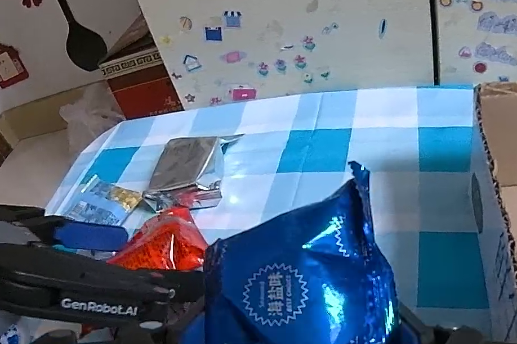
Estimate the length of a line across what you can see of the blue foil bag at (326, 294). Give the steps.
Real size: about 5.6 cm
Endpoints: (204, 296), (396, 293)
Size in the image = sqrt((396 - 204)^2 + (296 - 293)^2) = 192 px
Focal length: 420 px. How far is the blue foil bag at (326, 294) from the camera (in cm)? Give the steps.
Distance from the camera = focal length * real size / size in the image = 420 * 5.6 / 192 = 12.2 cm
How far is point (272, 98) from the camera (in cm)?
40.6
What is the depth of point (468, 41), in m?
0.332
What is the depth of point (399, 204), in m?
0.281
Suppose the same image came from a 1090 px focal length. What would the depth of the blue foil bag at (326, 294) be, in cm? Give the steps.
Distance from the camera = focal length * real size / size in the image = 1090 * 5.6 / 192 = 31.8 cm
